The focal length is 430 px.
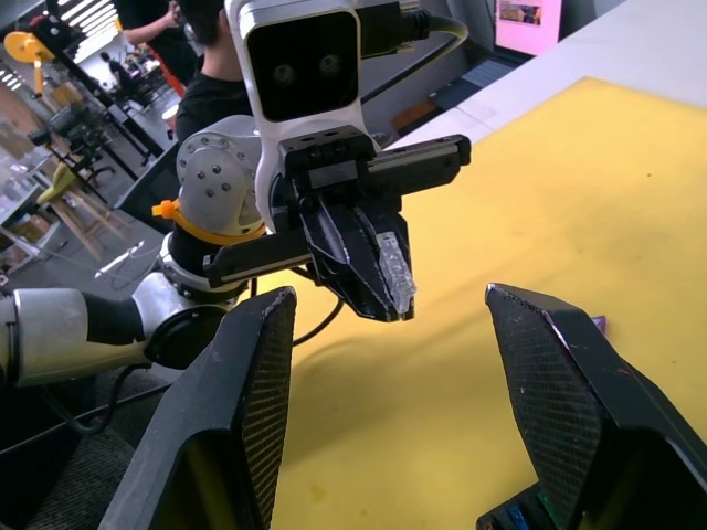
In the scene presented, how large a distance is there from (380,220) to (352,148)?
0.126 ft

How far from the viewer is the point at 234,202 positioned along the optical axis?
26.3cm

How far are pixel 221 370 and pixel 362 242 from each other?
0.243ft

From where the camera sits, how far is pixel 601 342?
0.069 m

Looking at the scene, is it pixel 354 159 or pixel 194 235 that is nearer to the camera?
pixel 354 159

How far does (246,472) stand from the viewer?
0.062m

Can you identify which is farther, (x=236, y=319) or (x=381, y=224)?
(x=381, y=224)

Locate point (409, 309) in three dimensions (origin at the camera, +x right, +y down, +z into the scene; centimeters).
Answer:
(1.4, 1.2, 10.8)

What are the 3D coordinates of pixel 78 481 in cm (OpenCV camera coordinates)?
(-19.4, 15.8, 30.4)

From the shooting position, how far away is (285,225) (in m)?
0.173

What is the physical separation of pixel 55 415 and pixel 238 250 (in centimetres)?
25.3

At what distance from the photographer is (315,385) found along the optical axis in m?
0.368

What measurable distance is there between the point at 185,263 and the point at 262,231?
5.8cm

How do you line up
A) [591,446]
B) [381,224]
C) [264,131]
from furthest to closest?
[264,131], [381,224], [591,446]

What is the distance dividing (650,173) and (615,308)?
14.3cm

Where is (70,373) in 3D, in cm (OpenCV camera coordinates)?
(-18.6, 7.5, 28.3)

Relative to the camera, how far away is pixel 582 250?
32.9cm

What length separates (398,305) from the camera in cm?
10.7

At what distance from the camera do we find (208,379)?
65mm

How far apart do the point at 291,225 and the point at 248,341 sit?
0.104 m

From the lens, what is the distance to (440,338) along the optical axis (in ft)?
1.104

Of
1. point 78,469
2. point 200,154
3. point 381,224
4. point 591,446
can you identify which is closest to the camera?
point 591,446

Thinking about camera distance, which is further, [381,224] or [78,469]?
[78,469]
